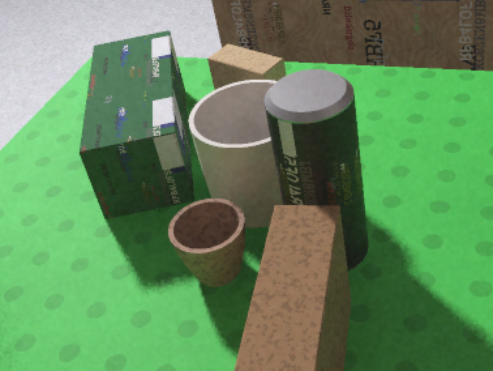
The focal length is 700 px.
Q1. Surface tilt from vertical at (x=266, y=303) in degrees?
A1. around 90 degrees

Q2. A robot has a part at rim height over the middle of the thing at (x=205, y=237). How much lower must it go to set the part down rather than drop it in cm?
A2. around 4 cm

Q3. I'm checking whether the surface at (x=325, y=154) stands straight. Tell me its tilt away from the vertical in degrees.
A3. around 0 degrees

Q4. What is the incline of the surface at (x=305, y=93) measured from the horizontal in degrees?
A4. around 0 degrees

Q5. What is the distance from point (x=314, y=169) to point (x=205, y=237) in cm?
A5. around 12 cm

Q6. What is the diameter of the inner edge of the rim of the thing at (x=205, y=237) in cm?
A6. around 4 cm

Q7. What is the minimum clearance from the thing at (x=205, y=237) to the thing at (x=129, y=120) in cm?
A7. around 5 cm

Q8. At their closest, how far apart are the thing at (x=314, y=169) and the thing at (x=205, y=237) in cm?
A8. around 3 cm

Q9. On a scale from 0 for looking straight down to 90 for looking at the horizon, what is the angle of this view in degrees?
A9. around 50 degrees

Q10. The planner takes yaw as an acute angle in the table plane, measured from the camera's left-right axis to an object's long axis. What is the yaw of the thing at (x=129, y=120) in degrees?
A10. around 83 degrees

